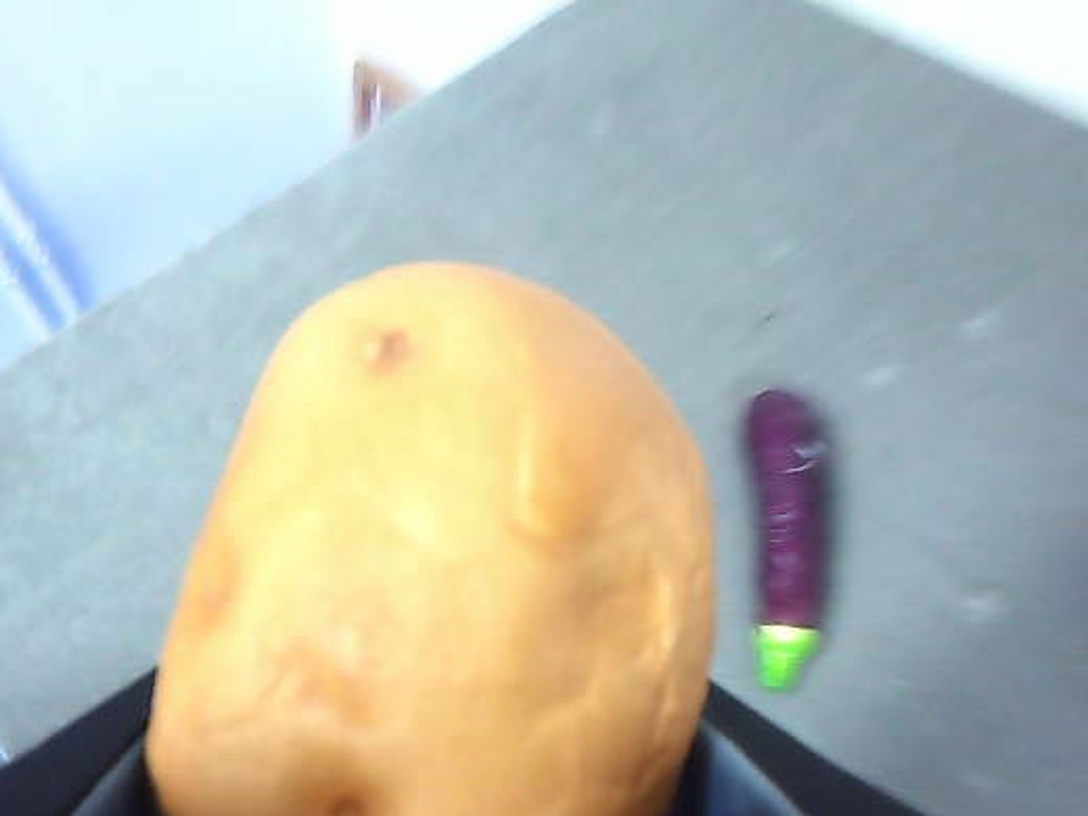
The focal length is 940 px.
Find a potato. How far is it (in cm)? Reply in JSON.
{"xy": [438, 635], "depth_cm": 7.9}
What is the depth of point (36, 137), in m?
1.116
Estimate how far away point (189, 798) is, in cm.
8.6
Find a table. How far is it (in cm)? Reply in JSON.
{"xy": [379, 216], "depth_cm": 67.6}
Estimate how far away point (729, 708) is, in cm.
11.0
